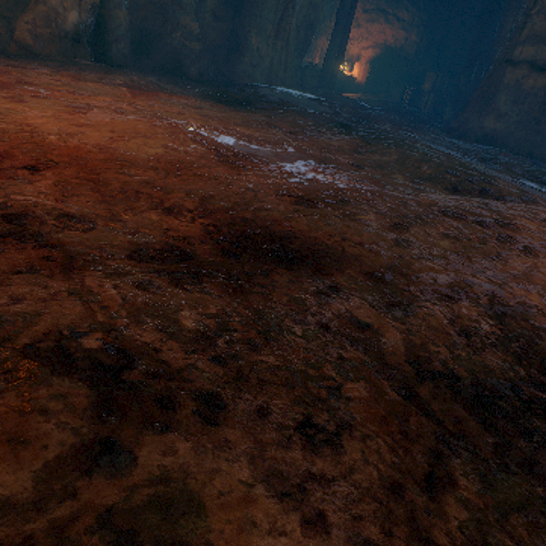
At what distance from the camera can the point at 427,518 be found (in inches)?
45.5

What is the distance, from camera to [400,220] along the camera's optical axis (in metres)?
3.40

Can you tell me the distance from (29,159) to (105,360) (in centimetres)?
223

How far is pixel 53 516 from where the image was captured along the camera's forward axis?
88cm

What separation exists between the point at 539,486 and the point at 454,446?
26 cm

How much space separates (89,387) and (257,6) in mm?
12498

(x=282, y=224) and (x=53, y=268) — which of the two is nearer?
(x=53, y=268)

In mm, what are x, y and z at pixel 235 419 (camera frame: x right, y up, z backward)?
(-106, -406, -1289)

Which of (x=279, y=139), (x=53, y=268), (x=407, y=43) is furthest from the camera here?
(x=407, y=43)

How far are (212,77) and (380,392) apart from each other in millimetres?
10462

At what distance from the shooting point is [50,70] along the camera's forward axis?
6.60m

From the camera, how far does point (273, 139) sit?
5.48 m

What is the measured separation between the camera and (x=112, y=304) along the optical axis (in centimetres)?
163

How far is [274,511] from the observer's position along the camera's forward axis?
3.42 ft

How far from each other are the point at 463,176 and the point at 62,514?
567cm

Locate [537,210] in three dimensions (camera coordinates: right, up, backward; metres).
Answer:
(2.34, 0.52, -4.62)

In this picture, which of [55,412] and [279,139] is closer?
[55,412]

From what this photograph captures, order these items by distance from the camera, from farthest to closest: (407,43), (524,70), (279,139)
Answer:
(407,43), (524,70), (279,139)

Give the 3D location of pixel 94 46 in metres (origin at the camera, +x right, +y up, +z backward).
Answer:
(-3.28, 4.08, -9.07)

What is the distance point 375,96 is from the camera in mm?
19089

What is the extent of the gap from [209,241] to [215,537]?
1.72 meters

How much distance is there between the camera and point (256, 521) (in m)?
1.01

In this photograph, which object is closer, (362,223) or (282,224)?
(282,224)
